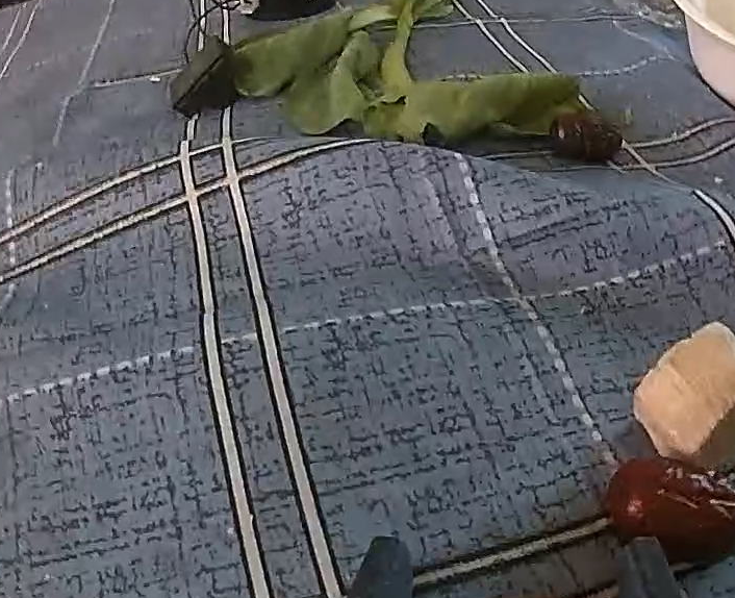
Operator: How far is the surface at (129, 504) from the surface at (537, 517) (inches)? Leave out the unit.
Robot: 3.7
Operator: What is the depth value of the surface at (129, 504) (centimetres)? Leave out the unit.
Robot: 13.5
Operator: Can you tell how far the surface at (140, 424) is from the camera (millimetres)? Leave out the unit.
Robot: 149
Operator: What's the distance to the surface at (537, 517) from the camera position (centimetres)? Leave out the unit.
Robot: 12.9
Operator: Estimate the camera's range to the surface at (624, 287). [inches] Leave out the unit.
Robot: 6.9
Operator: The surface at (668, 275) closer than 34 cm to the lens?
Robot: yes
